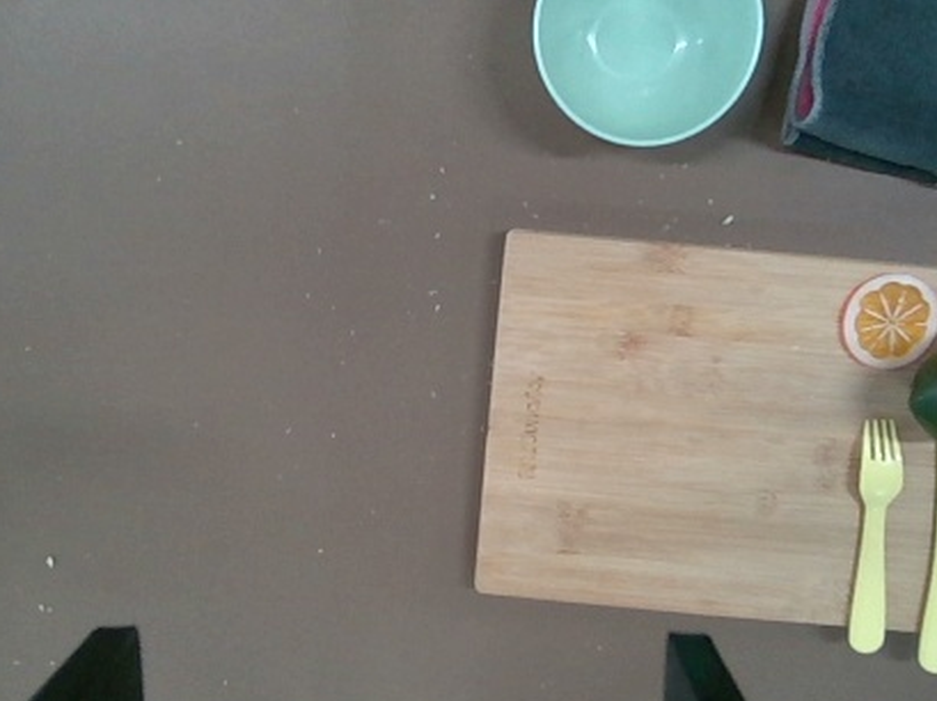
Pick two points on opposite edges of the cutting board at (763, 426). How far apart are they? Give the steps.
True size ≈ 23.6 cm
Opposite edges: (746, 617), (780, 254)
Size in pixels = √((780 - 746)² + (617 - 254)²) = 365 px
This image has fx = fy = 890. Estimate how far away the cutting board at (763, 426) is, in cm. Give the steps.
Depth = focal length · true size / size in pixels = 890 · 23.6 / 365 = 57.5 cm
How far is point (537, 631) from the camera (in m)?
0.596
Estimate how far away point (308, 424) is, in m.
0.572
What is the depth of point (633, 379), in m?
0.540
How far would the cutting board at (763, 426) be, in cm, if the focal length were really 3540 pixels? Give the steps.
Depth = focal length · true size / size in pixels = 3540 · 23.6 / 365 = 228.9 cm
